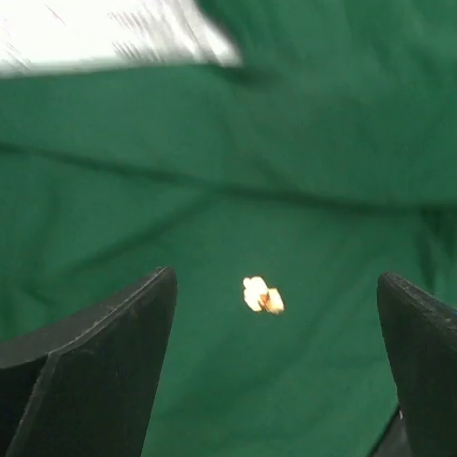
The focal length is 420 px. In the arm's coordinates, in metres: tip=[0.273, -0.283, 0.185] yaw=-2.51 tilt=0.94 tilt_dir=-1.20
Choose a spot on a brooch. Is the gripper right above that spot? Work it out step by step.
Brooch: pixel (263, 295)
Spot straight below the gripper: (205, 258)
Gap right in the picture ≈ 0.043 m
Gap up in the picture ≈ -0.028 m
Picture right, in the arm's axes = (cos(yaw), sin(yaw)) = (cos(-2.51), sin(-2.51)) = (-0.807, -0.590)
Picture up, in the arm's axes = (-sin(yaw), cos(yaw)) = (0.590, -0.807)
Move = gap right × picture right + gap up × picture up = 0.043 × (-0.807, -0.590) + (-0.028) × (0.590, -0.807) = (-0.051, -0.003) m
New position = tip + move = (0.273, -0.283) + (-0.051, -0.003) = (0.222, -0.286) m
Distance to move = √((-0.051)² + (-0.003)²) = 0.051 m
Lined up (within 0.02 m)? 0.051 ≥ 0.02, so no
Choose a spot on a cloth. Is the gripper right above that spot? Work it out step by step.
Cloth: pixel (351, 129)
Spot straight below the gripper: (205, 258)
Gap right in the picture ≈ 0.089 m
Gap up in the picture ≈ 0.088 m
Picture right, in the arm's axes = (cos(yaw), sin(yaw)) = (cos(-2.51), sin(-2.51)) = (-0.807, -0.590)
Picture up, in the arm's axes = (-sin(yaw), cos(yaw)) = (0.590, -0.807)
Move = gap right × picture right + gap up × picture up = 0.089 × (-0.807, -0.590) + 0.088 × (0.590, -0.807) = (-0.020, -0.124) m
New position = tip + move = (0.273, -0.283) + (-0.020, -0.124) = (0.253, -0.407) m
Distance to move = √((-0.020)² + (-0.124)²) = 0.126 m
Lined up (within 0.02 m)? 0.126 ≥ 0.02, so no
